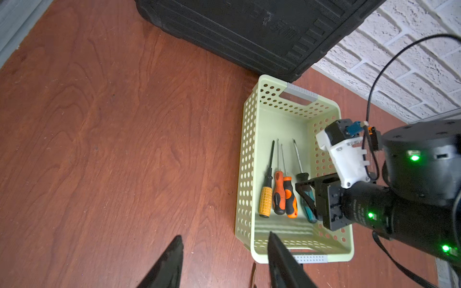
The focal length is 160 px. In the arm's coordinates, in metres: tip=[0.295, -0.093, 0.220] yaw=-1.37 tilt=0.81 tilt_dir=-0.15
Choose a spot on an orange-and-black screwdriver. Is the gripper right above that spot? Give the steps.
Orange-and-black screwdriver: at (279, 192)
Where the gripper would land: (185, 213)
Gap right in the image: about 0.186 m
Gap up in the image: about 0.032 m
Image right, in the arm's axes = (cos(yaw), sin(yaw)) = (cos(-1.37), sin(-1.37)) = (0.199, -0.980)
Image up, in the arm's axes = (-sin(yaw), cos(yaw)) = (0.980, 0.199)
Move = gap right * image right + gap up * image up = 0.186 * (0.199, -0.980) + 0.032 * (0.980, 0.199) = (0.068, -0.176) m
Target = tip + move = (0.295, -0.093) + (0.068, -0.176) = (0.363, -0.269) m
Distance to move = sqrt(0.068^2 + (-0.176)^2) = 0.189 m
Lined up (within 0.02 m)? 0.189 >= 0.02, so no
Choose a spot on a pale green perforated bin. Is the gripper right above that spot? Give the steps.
Pale green perforated bin: at (276, 118)
Where the gripper would land: (185, 213)
Gap right in the image: about 0.201 m
Gap up in the image: about 0.194 m
Image right, in the arm's axes = (cos(yaw), sin(yaw)) = (cos(-1.37), sin(-1.37)) = (0.199, -0.980)
Image up, in the arm's axes = (-sin(yaw), cos(yaw)) = (0.980, 0.199)
Move = gap right * image right + gap up * image up = 0.201 * (0.199, -0.980) + 0.194 * (0.980, 0.199) = (0.230, -0.158) m
Target = tip + move = (0.295, -0.093) + (0.230, -0.158) = (0.525, -0.251) m
Distance to move = sqrt(0.230^2 + (-0.158)^2) = 0.279 m
Lined up (within 0.02 m)? 0.279 >= 0.02, so no
